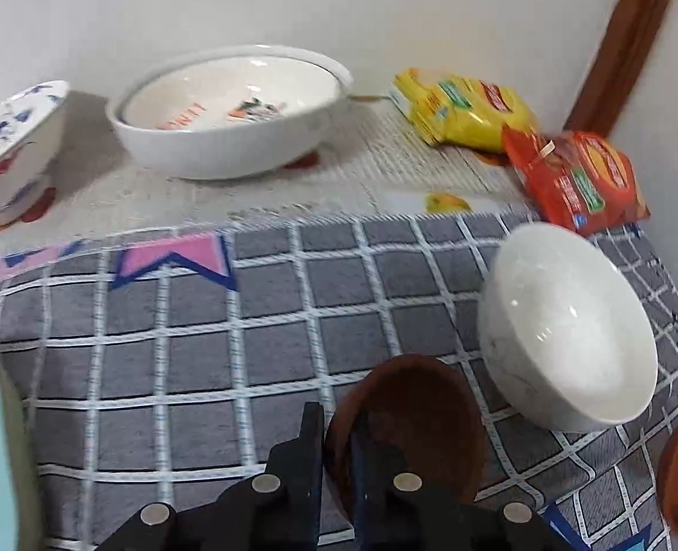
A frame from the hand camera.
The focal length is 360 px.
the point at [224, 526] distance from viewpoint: 5.4 cm
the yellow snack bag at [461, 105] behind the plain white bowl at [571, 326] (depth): 10.9 cm
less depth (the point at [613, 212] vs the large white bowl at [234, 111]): the point at [613, 212]
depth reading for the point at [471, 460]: 10.6 cm
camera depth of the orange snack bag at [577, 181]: 25.0 cm
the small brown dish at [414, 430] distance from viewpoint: 12.0 cm
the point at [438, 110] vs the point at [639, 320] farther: the point at [438, 110]
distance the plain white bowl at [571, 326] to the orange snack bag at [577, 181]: 14.0 cm
